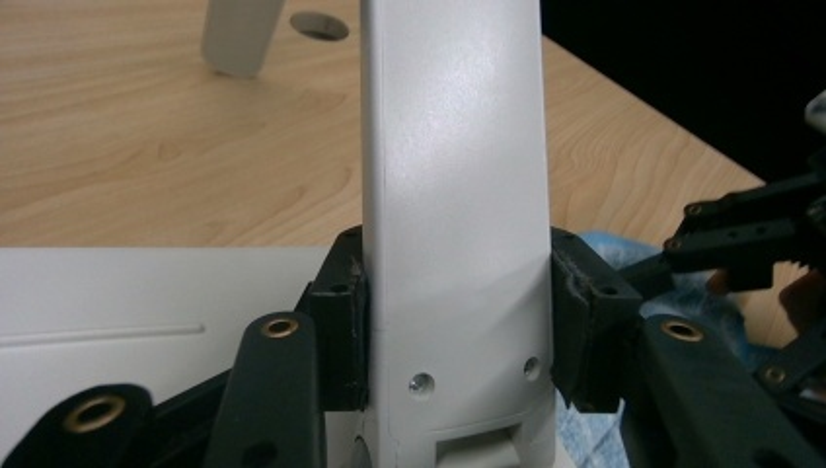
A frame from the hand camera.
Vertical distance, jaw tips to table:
0.089 meters
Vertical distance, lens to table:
0.175 meters
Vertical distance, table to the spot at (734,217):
0.075 meters
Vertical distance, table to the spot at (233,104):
0.000 meters
